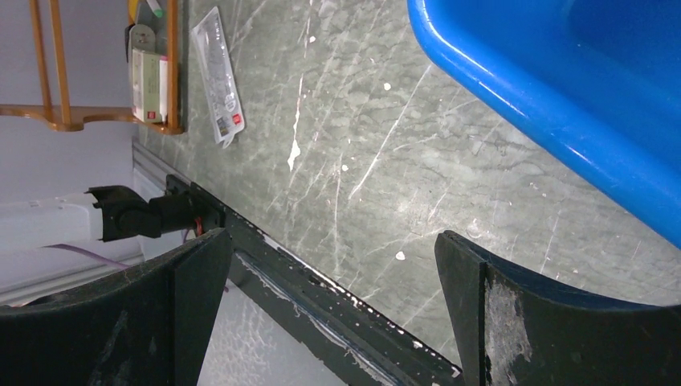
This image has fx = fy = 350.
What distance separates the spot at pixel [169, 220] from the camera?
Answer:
Roughly 556 millimeters.
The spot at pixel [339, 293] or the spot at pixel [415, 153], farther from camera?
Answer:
The spot at pixel [339, 293].
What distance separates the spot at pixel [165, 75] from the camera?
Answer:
Roughly 563 millimeters.
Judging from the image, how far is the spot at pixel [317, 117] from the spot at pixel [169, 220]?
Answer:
Roughly 331 millimeters.
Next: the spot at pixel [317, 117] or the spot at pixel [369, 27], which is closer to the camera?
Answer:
The spot at pixel [369, 27].
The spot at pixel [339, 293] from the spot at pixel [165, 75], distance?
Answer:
Roughly 447 millimeters.
